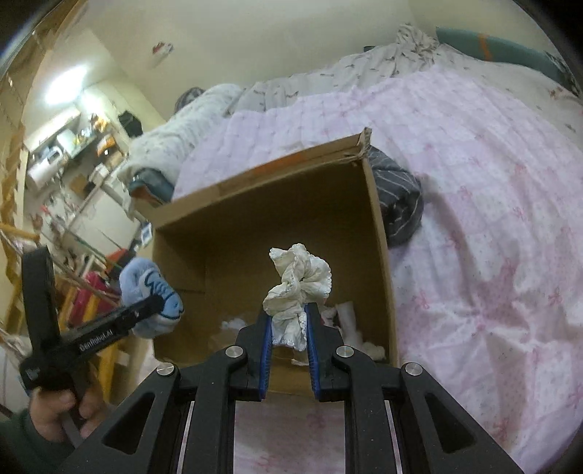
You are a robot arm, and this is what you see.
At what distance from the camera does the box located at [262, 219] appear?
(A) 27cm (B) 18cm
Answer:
(A)
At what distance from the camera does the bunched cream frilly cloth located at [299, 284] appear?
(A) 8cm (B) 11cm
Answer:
(B)
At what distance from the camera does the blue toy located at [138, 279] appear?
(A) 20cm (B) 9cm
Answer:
(A)
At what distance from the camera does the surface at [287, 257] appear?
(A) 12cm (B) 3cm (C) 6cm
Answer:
(A)
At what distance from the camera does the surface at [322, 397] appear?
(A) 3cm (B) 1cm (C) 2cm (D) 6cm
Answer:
(D)
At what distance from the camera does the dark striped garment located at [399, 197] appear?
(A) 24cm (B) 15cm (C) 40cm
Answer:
(A)
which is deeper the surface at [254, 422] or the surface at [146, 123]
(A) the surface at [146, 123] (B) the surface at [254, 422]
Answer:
(A)
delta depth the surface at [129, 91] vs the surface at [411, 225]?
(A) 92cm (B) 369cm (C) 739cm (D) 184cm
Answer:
(D)
